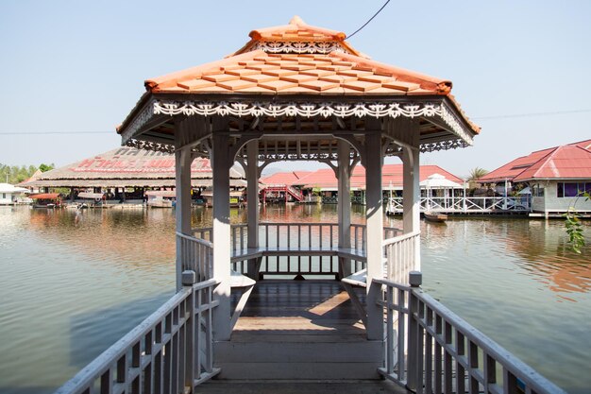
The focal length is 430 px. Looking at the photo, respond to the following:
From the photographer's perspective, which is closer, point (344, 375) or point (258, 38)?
point (344, 375)

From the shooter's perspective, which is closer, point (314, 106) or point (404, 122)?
point (314, 106)

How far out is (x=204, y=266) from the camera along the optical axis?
5074mm

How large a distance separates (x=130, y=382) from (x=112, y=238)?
19.7m

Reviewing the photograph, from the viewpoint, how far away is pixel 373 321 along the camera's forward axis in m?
4.52

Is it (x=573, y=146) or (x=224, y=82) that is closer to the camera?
(x=224, y=82)

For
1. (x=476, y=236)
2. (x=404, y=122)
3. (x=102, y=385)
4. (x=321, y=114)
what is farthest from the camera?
(x=476, y=236)

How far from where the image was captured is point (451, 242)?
61.5 feet

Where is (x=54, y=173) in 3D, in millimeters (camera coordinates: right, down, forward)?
(-27413, -2682, 48844)

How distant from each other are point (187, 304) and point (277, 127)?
134 inches

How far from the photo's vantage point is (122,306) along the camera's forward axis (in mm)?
9102

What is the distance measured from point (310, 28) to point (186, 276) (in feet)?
12.7

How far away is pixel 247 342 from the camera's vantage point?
4.53m

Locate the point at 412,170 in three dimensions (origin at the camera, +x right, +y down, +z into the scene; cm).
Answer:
(161, -36, 593)

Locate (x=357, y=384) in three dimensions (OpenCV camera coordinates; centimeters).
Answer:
(58, 175, 402)

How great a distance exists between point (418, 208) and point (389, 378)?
2620mm

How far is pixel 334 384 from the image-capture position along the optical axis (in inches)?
161

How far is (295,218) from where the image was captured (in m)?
30.1

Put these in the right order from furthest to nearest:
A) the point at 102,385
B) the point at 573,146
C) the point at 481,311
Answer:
the point at 573,146 → the point at 481,311 → the point at 102,385

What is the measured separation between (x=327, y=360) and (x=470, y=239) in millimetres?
17164

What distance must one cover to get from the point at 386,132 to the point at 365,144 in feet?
0.86

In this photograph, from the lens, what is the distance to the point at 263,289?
7113mm

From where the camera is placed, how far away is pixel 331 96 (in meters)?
3.84
